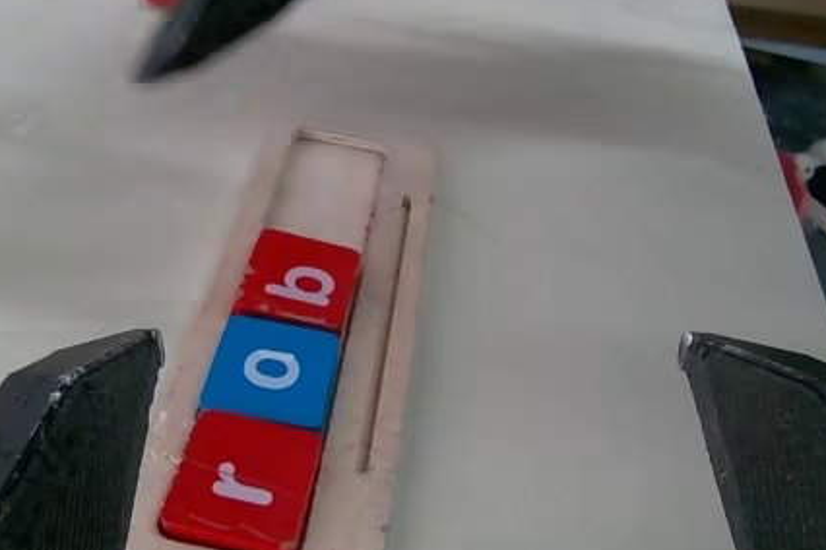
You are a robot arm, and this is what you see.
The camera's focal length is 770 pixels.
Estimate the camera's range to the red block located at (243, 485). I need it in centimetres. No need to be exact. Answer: 17 centimetres
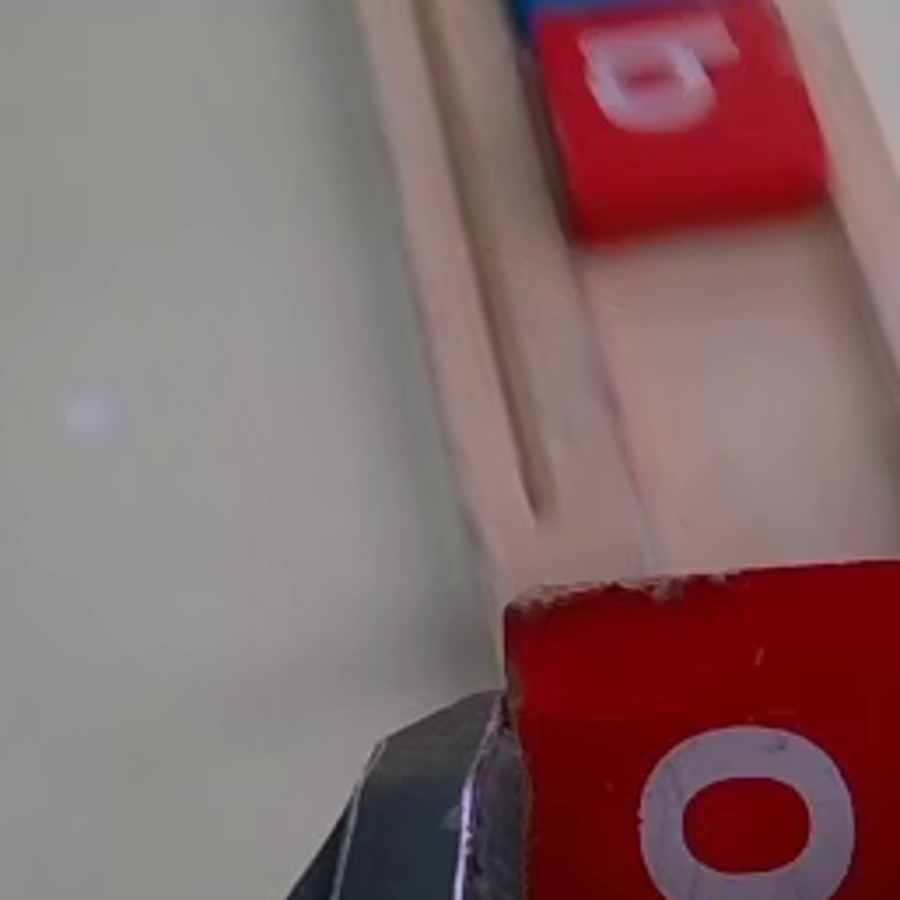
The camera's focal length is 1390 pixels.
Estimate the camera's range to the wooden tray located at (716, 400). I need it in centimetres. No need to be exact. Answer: 16 centimetres
